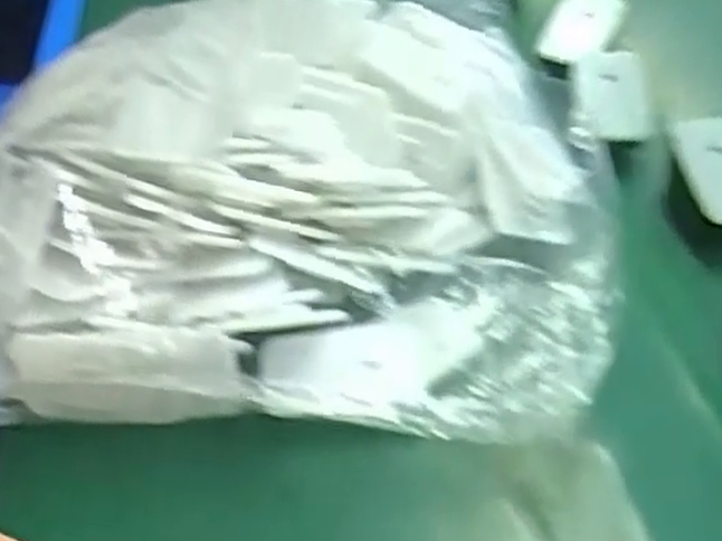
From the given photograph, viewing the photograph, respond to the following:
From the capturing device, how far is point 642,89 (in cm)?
48.2

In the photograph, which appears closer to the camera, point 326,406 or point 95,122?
point 326,406

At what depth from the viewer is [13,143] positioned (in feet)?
1.336

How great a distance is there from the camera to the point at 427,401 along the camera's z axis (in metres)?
0.341

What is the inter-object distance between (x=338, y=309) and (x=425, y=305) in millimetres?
39

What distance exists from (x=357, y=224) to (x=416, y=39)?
14.5 cm

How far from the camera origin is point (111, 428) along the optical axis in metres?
0.365

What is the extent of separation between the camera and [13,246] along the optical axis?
0.363 meters

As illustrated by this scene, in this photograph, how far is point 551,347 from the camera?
0.360 metres

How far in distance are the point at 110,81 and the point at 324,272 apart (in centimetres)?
14.3

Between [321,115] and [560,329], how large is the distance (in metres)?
0.155

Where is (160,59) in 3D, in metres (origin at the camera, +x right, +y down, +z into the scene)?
(-0.102, -0.107, 0.428)

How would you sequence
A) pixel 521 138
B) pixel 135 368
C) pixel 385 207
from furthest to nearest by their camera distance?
pixel 521 138
pixel 385 207
pixel 135 368

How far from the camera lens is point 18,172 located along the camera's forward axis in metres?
0.400

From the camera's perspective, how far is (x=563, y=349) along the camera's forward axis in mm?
359

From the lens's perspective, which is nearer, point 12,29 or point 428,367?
point 428,367

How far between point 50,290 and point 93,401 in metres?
0.052

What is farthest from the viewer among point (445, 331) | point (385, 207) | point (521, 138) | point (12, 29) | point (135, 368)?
point (12, 29)

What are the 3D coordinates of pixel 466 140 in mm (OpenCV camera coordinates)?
(56, -68, 444)

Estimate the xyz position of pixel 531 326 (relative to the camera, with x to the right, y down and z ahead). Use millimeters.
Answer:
(73, 24, 362)

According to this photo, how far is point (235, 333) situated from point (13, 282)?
0.099 m

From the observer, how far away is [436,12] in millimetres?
506

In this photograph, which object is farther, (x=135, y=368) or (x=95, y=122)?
(x=95, y=122)
